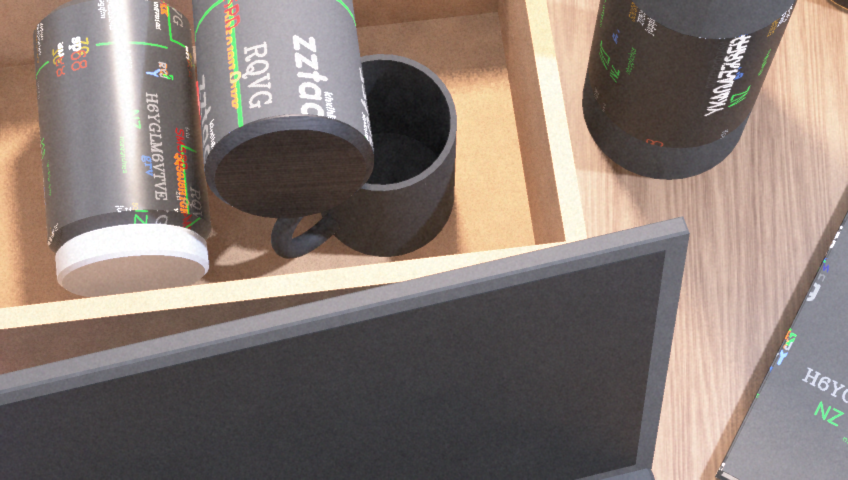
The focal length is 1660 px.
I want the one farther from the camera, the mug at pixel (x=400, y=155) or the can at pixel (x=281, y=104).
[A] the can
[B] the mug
[B] the mug
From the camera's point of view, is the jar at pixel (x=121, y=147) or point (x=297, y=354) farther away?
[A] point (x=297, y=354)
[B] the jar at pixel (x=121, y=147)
[B] the jar at pixel (x=121, y=147)
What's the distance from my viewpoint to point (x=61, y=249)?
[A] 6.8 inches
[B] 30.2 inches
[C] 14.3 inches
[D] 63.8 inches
[B] 30.2 inches
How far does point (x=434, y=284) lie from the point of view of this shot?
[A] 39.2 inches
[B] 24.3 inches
[B] 24.3 inches
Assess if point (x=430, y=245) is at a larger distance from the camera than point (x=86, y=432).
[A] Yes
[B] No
[A] Yes
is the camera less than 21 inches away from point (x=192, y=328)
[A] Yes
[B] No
[B] No
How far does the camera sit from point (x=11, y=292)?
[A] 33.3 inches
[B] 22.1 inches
[A] 33.3 inches
